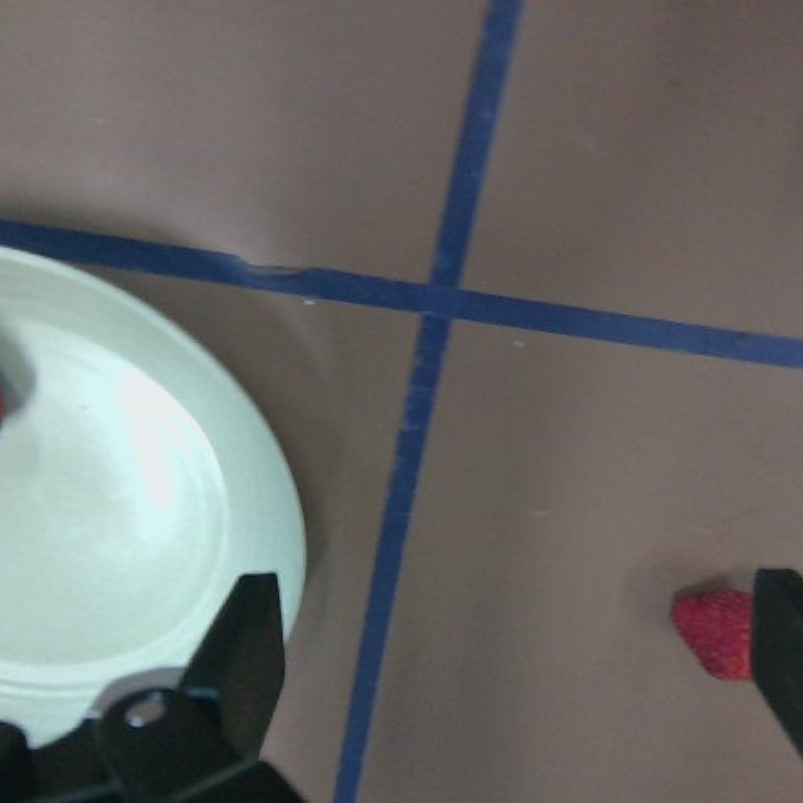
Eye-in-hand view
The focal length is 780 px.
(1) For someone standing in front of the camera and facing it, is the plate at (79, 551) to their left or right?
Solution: right
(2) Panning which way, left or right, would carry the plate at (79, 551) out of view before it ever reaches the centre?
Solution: right
